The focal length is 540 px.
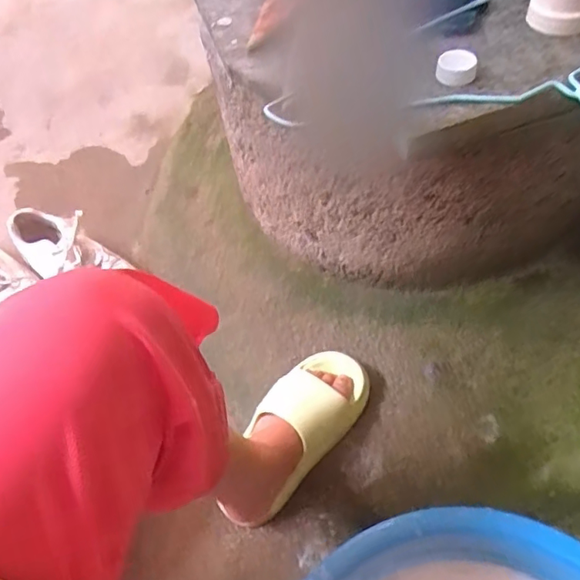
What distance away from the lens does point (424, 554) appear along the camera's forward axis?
515 mm

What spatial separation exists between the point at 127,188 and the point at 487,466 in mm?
827

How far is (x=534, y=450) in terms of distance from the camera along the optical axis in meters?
0.665

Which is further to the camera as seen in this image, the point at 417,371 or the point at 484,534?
the point at 417,371

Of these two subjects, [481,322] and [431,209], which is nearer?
[431,209]

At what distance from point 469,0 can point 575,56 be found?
0.403 feet

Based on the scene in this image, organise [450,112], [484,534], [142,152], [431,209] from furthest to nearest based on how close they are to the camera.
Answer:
1. [142,152]
2. [431,209]
3. [484,534]
4. [450,112]

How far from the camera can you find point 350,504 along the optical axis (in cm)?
66.7

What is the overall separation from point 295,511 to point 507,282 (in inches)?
17.04

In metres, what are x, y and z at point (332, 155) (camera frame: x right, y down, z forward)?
(0.051, -0.160, 0.644)

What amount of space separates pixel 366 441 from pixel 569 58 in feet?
1.564

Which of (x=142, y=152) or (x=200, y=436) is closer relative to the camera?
(x=200, y=436)

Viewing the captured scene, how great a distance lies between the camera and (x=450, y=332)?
74.4 centimetres

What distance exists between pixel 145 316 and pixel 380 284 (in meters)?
0.512

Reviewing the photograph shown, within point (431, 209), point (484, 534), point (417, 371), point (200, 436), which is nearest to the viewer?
point (200, 436)

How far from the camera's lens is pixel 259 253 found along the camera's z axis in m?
0.868

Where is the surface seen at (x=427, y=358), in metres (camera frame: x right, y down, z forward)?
(0.190, 0.094, 0.733)

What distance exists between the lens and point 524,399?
68.6cm

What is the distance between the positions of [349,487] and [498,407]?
0.218 m

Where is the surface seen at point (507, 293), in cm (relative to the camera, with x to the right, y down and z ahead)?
(30.9, 0.5, 75.5)

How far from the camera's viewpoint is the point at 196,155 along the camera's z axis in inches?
42.11

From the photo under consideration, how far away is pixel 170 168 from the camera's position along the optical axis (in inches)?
42.52

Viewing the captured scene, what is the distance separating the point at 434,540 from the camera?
503 millimetres
